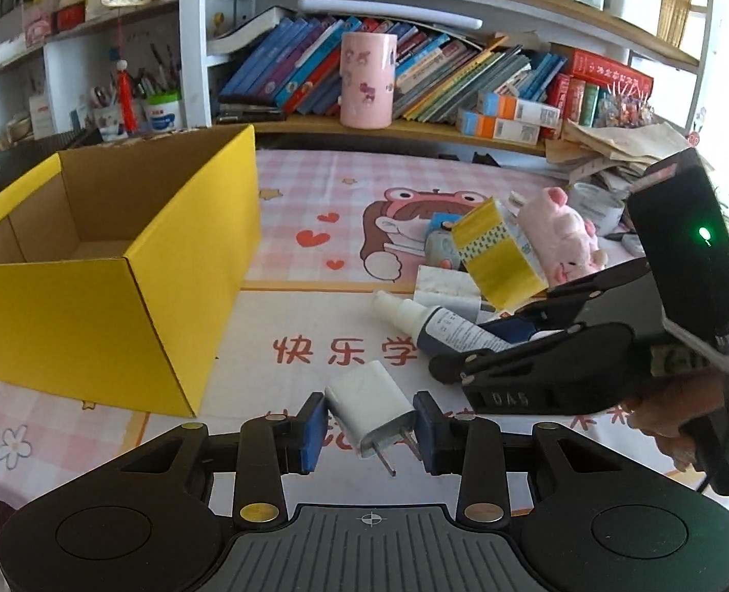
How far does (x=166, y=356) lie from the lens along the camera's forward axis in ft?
0.562

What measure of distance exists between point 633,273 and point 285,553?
0.684 feet

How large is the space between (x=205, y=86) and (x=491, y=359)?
60.4 cm

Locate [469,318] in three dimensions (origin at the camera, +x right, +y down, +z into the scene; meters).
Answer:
(0.076, 0.016, 0.271)

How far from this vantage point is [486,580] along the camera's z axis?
0.042m

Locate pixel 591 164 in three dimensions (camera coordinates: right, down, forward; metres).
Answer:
(0.352, -0.208, 0.495)

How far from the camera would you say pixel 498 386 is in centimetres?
16.2

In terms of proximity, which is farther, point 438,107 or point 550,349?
point 438,107

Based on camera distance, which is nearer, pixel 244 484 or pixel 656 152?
pixel 244 484

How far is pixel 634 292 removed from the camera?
0.152 meters

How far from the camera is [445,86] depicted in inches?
23.11

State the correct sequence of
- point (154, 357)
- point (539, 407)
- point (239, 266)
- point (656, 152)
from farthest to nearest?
point (656, 152) → point (239, 266) → point (154, 357) → point (539, 407)

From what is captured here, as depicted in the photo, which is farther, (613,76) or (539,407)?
(613,76)

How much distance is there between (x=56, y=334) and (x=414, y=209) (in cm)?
37.4

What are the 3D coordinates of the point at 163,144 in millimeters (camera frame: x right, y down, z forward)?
(-182, -138, 294)

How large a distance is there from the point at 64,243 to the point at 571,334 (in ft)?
1.509

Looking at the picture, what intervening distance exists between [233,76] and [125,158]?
390 mm

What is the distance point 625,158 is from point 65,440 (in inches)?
26.49

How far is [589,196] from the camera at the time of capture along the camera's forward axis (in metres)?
0.446

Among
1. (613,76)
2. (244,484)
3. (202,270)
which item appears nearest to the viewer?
(244,484)

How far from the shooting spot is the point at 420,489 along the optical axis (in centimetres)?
18.3

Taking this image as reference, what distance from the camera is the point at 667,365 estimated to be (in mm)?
113

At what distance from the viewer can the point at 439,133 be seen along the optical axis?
23.24 inches
